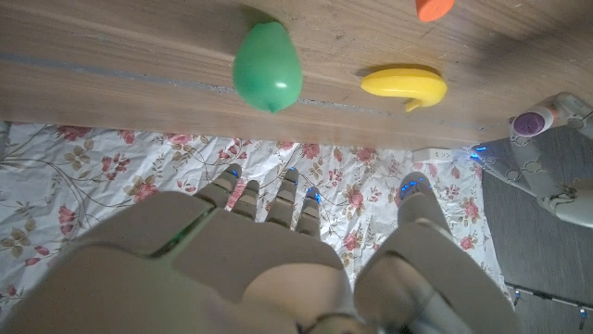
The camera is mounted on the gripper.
Suppose the orange cap at (429, 14) is pushed on its right side, camera view. Does it slide toward the green ball?
Answer:
yes
If a scanner swept across the photo starting from its left edge, which would it reach first, the orange cap at (429, 14) or the green ball?
Answer:
the green ball
Imagine walking toward the camera from a point far beyond both objects along its line of sight. Which would you reach first, the yellow toy banana or the orange cap at (429, 14)?
Answer:
the yellow toy banana
If you guide a person sharing the camera's view toward the yellow toy banana by clock directions, with 12 straight ahead, is it closer to 9 o'clock or 3 o'clock?
Answer:
3 o'clock
If they were matching objects, which would take up fewer pixels in this wrist-camera shot, the yellow toy banana or the orange cap at (429, 14)?
Answer:
the yellow toy banana
